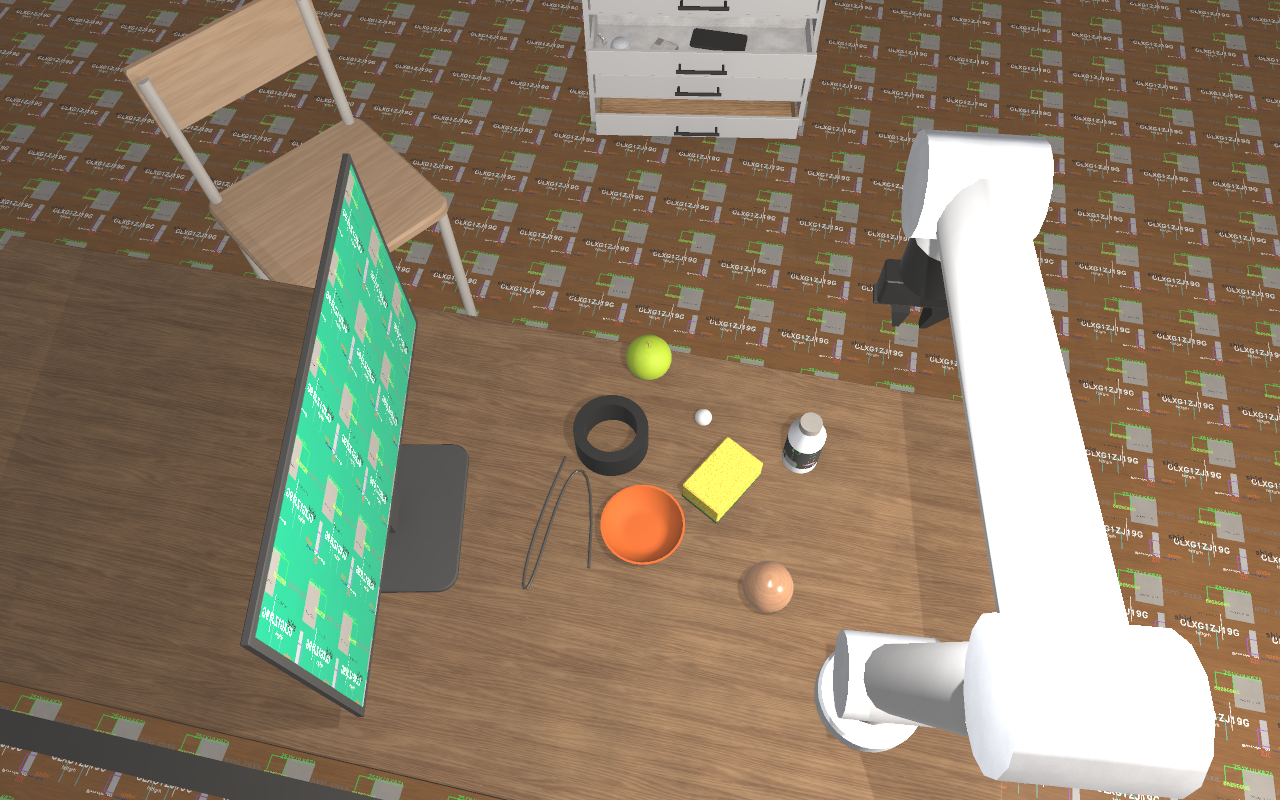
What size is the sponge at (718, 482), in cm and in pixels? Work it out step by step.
Real size: about 10.9 cm
Opposite edges: (696, 507), (747, 451)
Apparent size = sqrt((747 - 696)^2 + (507 - 451)^2) = 76 px
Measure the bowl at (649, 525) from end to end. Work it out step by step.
Real size: about 11.6 cm
Opposite edges: (600, 525), (684, 525)
Apparent size = 684 - 600 = 84 px
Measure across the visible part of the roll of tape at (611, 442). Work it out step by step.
Real size: about 11.7 cm
Opposite edges: (611, 395), (611, 475)
Apparent size = 475 - 395 = 80 px
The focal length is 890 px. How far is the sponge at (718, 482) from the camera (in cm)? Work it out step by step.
Depth = focal length * real size / apparent size = 890 * 10.9 / 76 = 127.6 cm
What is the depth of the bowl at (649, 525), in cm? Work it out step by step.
Depth = focal length * real size / apparent size = 890 * 11.6 / 84 = 122.9 cm
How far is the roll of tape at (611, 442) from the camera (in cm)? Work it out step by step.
Depth = focal length * real size / apparent size = 890 * 11.7 / 80 = 130.2 cm
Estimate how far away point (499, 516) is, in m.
1.257
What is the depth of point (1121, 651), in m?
0.522
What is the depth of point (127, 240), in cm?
266.9
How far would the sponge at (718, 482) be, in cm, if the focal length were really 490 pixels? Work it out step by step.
Depth = focal length * real size / apparent size = 490 * 10.9 / 76 = 70.3 cm
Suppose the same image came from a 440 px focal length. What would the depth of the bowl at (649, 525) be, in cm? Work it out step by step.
Depth = focal length * real size / apparent size = 440 * 11.6 / 84 = 60.8 cm
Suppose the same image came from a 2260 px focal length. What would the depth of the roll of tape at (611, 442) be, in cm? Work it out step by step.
Depth = focal length * real size / apparent size = 2260 * 11.7 / 80 = 330.5 cm
